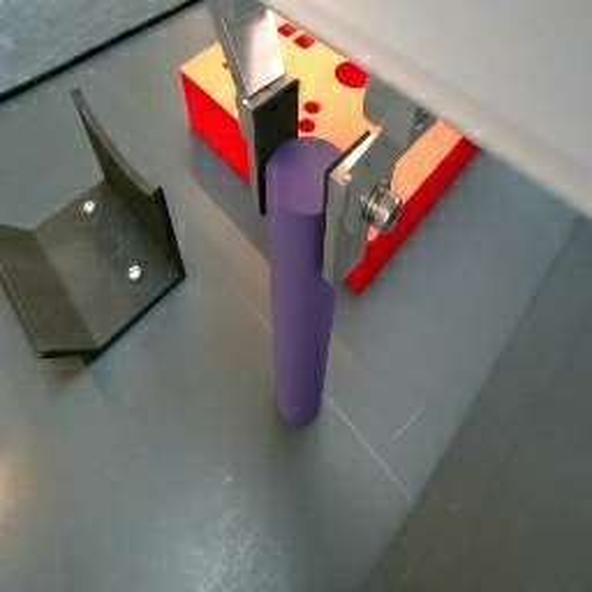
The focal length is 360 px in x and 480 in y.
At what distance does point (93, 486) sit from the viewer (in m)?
0.227

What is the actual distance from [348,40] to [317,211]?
0.169ft

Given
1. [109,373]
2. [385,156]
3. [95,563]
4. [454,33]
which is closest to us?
[454,33]

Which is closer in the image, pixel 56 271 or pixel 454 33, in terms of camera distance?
pixel 454 33

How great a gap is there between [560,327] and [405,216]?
12.1 centimetres

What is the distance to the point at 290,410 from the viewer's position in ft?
0.767

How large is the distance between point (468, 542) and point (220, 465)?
146 millimetres

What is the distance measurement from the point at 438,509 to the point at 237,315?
169mm

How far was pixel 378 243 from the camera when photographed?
0.878 feet

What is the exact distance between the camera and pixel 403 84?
0.247 feet

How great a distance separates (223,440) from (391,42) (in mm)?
212

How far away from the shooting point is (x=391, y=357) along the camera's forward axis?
26.9cm

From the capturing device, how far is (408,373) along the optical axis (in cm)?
26.4

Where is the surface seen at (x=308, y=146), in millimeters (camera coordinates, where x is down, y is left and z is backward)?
(-44, -8, -140)

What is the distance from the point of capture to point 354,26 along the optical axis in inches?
3.09

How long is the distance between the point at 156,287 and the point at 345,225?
0.206 m

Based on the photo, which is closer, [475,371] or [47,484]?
[47,484]

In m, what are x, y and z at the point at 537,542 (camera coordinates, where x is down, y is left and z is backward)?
(0.086, -0.116, -0.167)

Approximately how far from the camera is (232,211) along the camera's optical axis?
12.98 inches

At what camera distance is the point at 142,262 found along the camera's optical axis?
295mm

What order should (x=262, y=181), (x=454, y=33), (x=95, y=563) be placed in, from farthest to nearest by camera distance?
(x=95, y=563) → (x=262, y=181) → (x=454, y=33)

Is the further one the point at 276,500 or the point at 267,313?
the point at 267,313

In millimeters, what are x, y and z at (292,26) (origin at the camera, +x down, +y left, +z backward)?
(-213, -3, -377)
